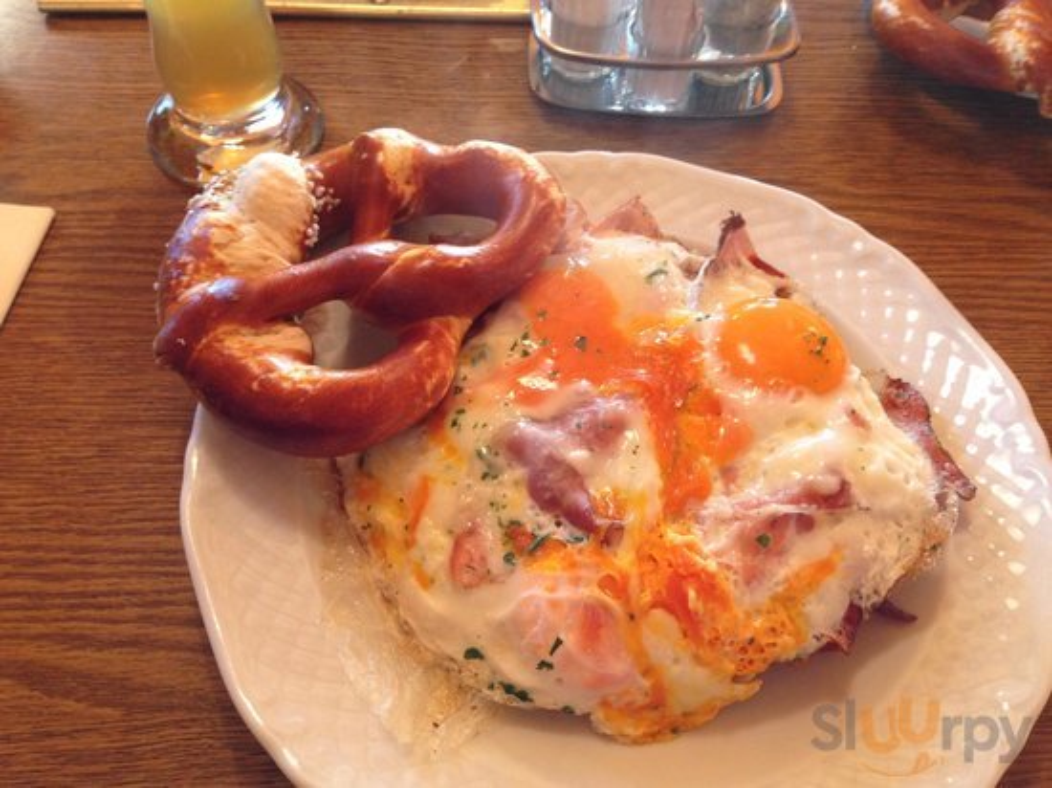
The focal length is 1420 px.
Has the large soft pretzel at (373,272) got more than 26 cm of space between it and the camera?
Answer: Yes.
Depth to the fried egg at (645,488), please.
Answer: Approximately 42.2 cm.
Give the depth of the egg yolk at (781,347) relative to the camera.
Answer: Approximately 43.9 cm.
Quick one: depth of the spot at (157,425)?
Answer: Approximately 49.8 cm.
